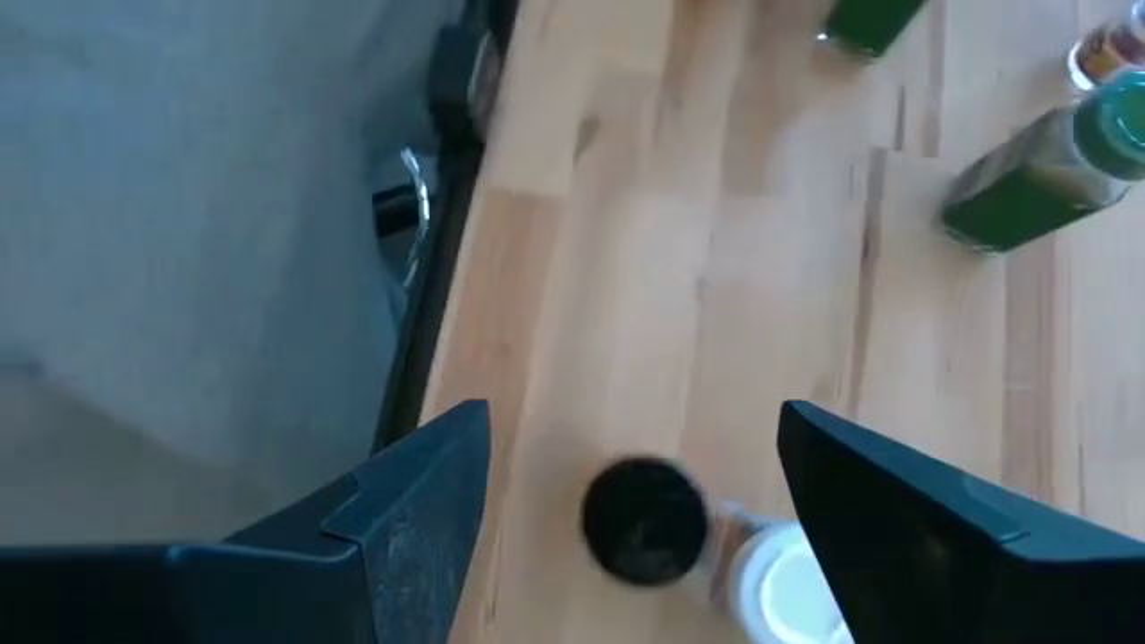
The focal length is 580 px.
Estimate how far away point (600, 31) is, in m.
0.364
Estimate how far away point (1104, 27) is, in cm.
34.9
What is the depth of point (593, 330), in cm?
32.3
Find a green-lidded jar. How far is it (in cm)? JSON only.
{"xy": [1067, 167], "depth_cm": 25.7}
